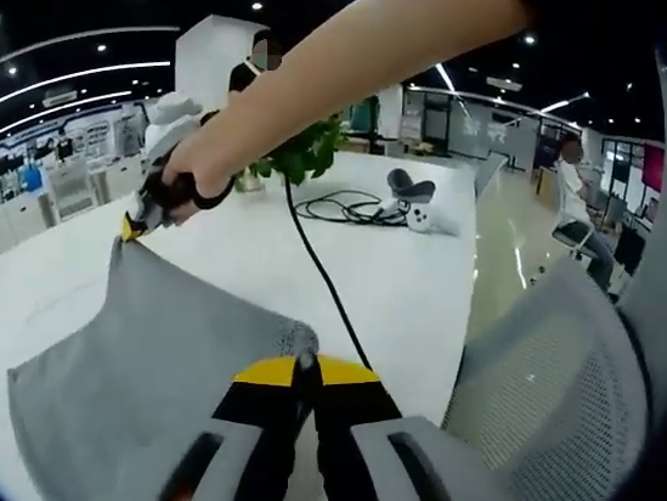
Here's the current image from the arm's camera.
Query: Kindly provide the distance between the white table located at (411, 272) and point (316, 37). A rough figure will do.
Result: 390 mm
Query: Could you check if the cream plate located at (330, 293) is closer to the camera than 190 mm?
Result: I don't see any cream plate in this image.
